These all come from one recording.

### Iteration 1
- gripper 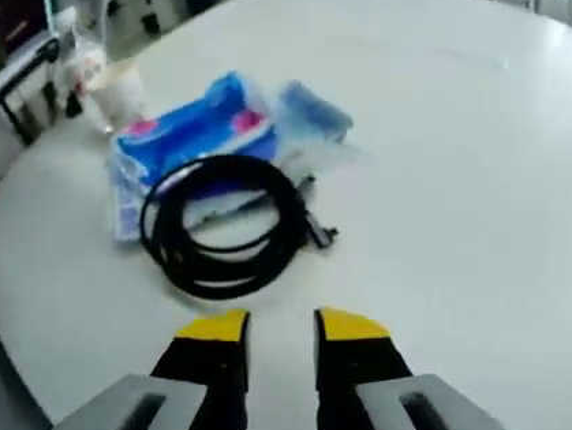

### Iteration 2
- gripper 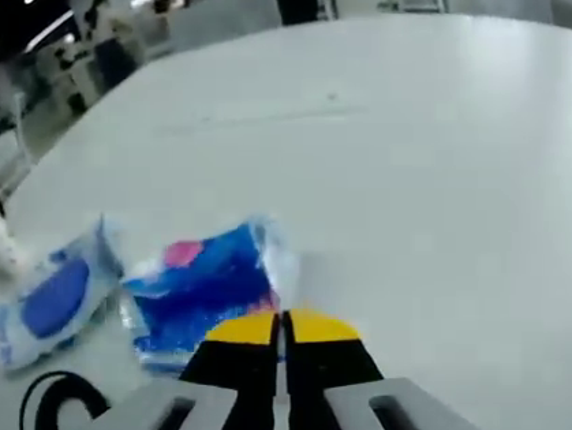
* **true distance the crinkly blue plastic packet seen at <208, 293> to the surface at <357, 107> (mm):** 289
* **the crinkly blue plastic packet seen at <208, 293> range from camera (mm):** 157
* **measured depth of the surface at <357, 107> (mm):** 340
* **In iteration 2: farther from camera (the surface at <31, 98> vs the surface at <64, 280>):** surface at <31, 98>
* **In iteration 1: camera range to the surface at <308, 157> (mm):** 213
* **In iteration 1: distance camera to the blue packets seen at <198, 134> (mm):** 237
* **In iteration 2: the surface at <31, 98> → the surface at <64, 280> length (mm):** 4890
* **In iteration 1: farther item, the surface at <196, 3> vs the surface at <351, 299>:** surface at <196, 3>
